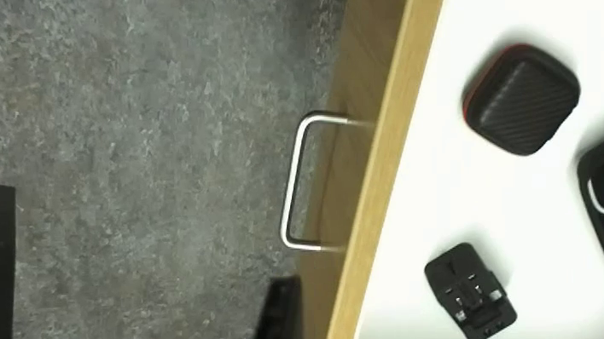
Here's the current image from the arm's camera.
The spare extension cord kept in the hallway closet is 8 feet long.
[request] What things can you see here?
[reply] A wooden drawer with a metal handle, a black ribbed case, a black plug adapter, part of another black item, and a grey floor.
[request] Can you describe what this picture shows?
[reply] Seen from above, a wooden drawer with a metal handle holds a few black items on its white bottom, next to a mottled grey floor.
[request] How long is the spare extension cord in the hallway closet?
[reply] 8 feet
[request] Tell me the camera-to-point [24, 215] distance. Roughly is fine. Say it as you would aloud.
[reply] one hundred twenty-eight centimetres
